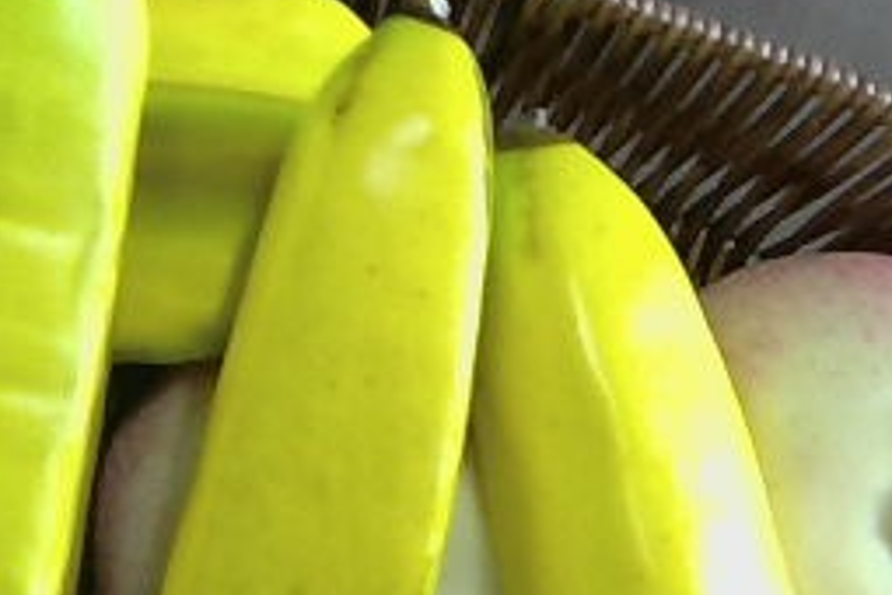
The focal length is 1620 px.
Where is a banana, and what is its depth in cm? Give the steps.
Position in the image: (641, 565)
Endpoints: (502, 579), (775, 536)
Size in the image = sqrt((775 - 502)^2 + (579 - 536)^2) = 276 px
Actual size: about 4.0 cm
Depth = focal length * actual size / size in the image = 1620 * 4.0 / 276 = 23.5 cm
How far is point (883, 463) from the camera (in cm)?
25.5
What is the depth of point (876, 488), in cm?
25.4
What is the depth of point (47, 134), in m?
0.228
